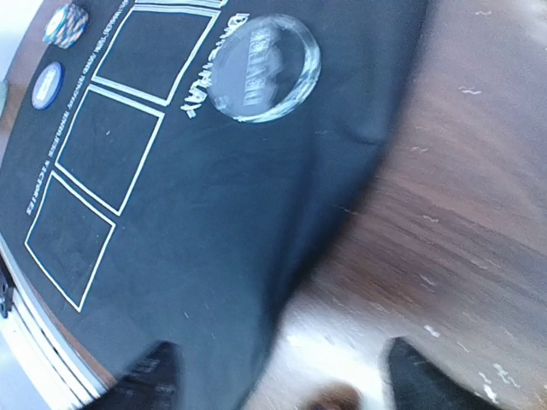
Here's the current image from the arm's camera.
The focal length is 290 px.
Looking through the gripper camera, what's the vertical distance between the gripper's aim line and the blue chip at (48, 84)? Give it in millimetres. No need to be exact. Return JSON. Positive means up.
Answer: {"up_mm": 111}
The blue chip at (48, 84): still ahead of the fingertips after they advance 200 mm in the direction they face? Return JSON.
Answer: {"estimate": false}
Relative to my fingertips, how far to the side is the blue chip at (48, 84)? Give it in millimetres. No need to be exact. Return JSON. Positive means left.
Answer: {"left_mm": 228}
